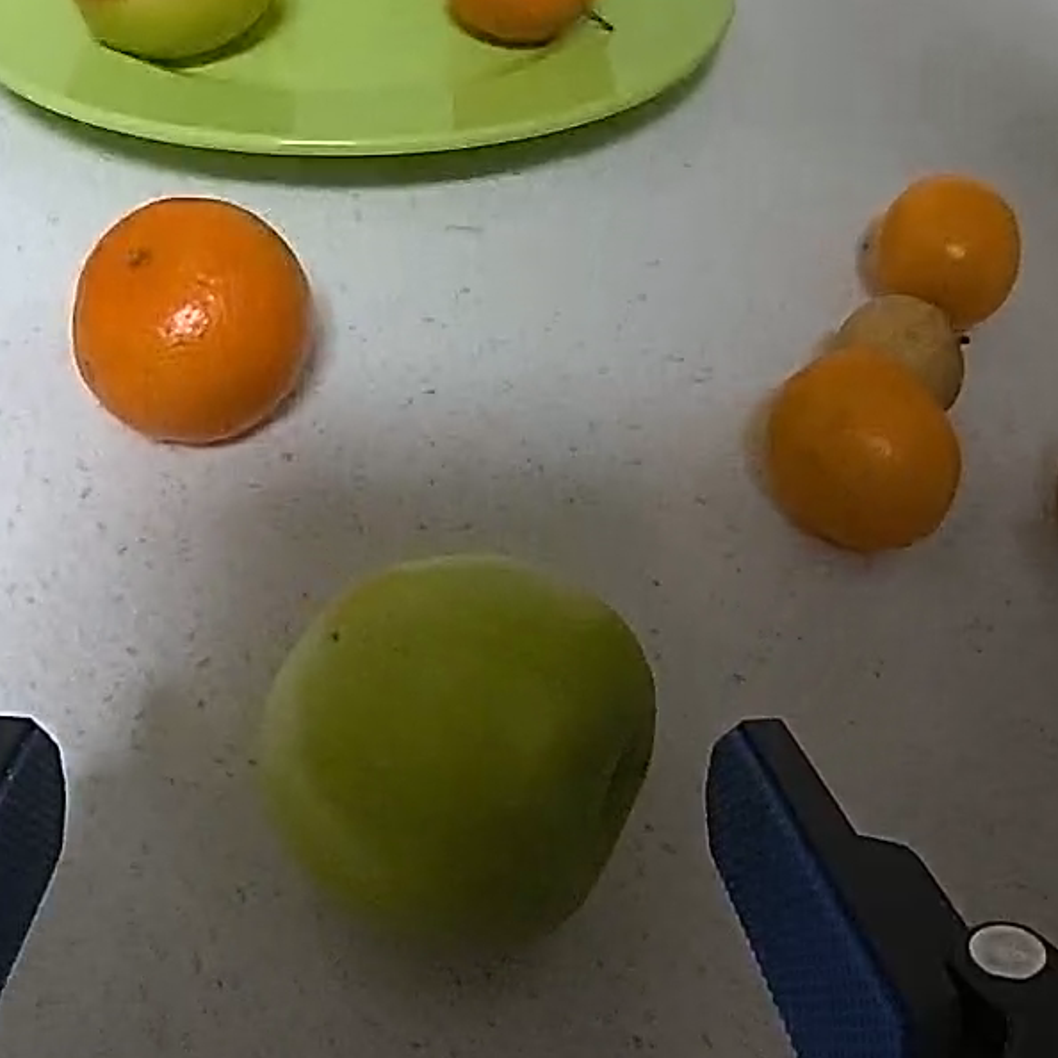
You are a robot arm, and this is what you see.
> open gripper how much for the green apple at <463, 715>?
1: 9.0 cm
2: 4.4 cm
2
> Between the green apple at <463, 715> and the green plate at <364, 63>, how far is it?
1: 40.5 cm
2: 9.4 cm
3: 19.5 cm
3
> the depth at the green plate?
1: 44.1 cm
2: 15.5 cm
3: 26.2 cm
3
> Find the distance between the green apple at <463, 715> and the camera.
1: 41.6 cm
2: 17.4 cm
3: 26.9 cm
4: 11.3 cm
4
